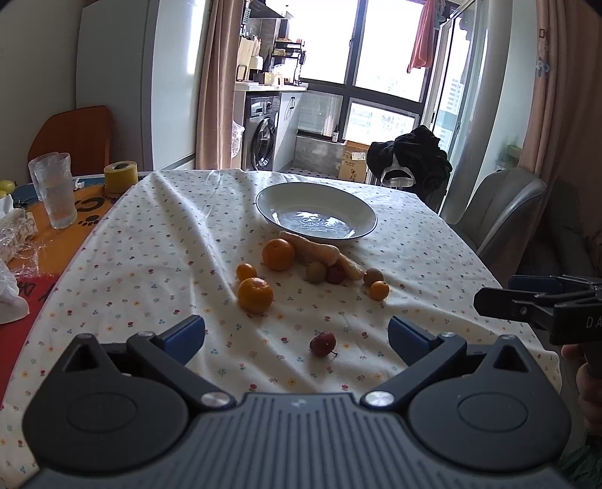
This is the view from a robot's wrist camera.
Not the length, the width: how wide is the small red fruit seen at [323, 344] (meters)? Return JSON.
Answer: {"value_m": 0.027}
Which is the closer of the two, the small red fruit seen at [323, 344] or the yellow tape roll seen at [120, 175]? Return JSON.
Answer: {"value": "small red fruit"}
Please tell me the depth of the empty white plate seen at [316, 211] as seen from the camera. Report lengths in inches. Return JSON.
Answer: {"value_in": 20.7}
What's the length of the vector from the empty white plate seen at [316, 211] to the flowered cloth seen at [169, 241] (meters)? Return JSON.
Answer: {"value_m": 0.272}
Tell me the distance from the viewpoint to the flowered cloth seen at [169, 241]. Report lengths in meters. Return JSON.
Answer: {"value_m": 0.395}
